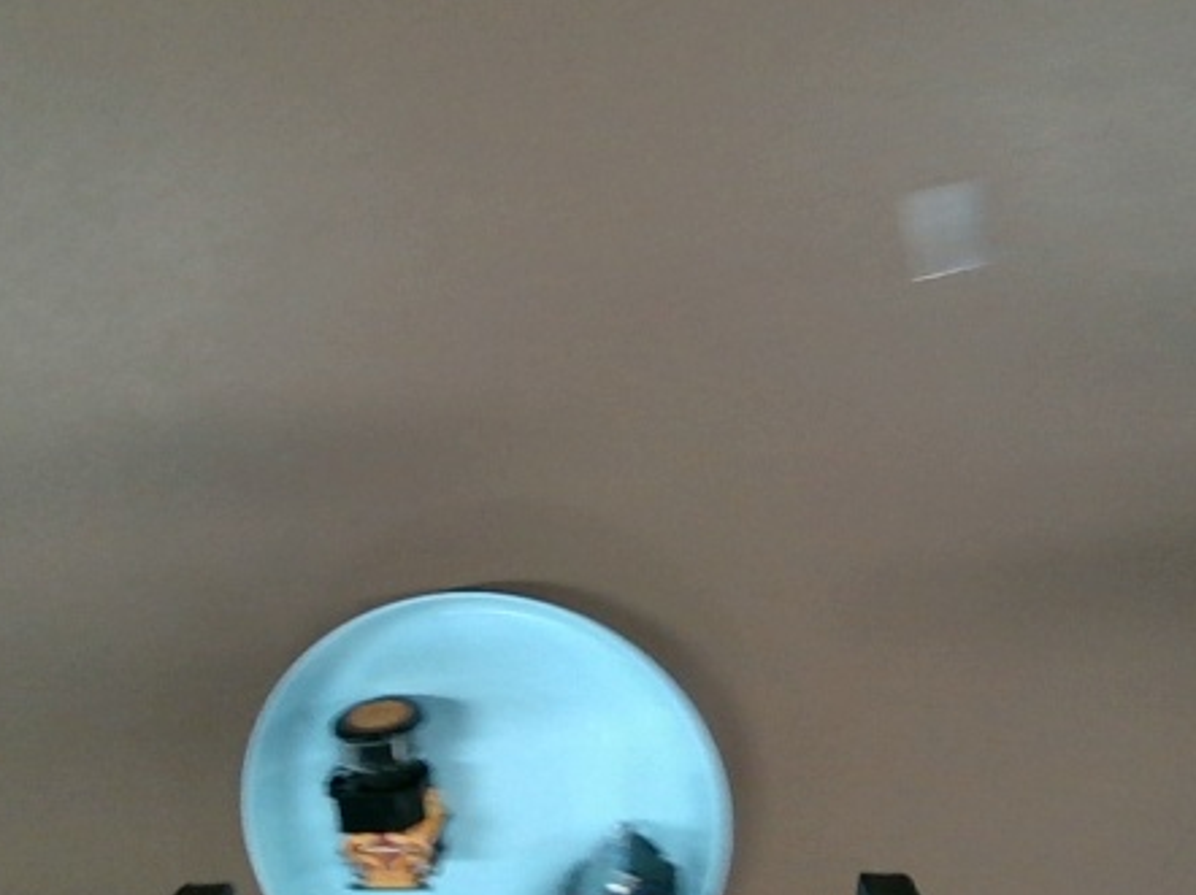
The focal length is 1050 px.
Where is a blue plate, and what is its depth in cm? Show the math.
Pixel: (561, 739)
Edge pixels: (244, 813), (729, 813)
Apparent size = 729 - 244 = 485 px
True size: about 18.6 cm
Distance from the camera = focal length * true size / apparent size = 1050 * 18.6 / 485 = 40.3 cm
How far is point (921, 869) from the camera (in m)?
0.410
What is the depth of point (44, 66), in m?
0.369
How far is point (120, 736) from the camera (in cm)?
42.1
